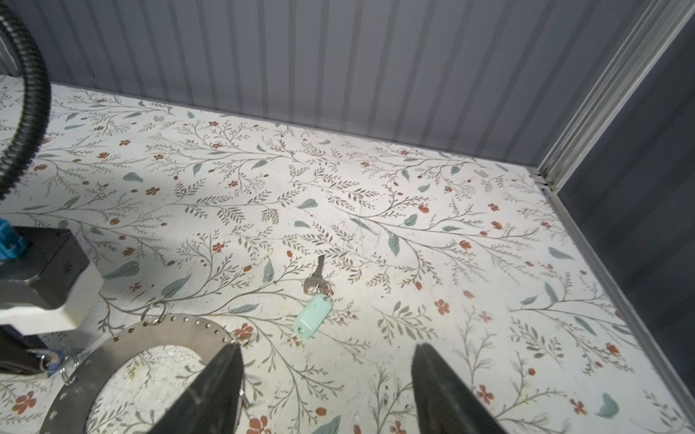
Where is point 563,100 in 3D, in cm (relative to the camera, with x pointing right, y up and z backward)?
(37.8, 19.4, -50.8)

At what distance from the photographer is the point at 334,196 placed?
1.377 feet

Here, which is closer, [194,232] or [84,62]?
[194,232]

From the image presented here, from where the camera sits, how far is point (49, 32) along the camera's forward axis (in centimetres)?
51.0

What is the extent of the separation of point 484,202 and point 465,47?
245 mm

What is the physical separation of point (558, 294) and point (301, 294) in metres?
0.306

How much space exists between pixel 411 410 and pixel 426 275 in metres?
0.137

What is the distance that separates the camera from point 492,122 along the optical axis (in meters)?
0.546

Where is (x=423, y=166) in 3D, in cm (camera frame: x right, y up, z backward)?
(13.5, 8.7, -51.1)

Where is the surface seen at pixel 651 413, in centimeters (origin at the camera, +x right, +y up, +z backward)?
(27.0, -16.3, -28.1)

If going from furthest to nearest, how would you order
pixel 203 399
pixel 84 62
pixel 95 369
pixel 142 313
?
pixel 84 62 → pixel 142 313 → pixel 95 369 → pixel 203 399

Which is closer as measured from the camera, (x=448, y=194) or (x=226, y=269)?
(x=226, y=269)

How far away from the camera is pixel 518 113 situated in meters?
0.531

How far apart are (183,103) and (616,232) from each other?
32.37 inches

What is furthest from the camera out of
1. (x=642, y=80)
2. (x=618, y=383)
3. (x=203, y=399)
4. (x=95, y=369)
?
(x=642, y=80)

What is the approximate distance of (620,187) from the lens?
0.457 meters

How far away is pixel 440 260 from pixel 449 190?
15.0cm

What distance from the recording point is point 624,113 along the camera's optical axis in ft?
1.536

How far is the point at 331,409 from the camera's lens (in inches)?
9.39

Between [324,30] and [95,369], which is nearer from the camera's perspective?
[95,369]

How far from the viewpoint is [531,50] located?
0.462 meters

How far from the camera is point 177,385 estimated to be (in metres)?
0.230

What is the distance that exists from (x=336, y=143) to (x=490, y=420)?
48.7cm
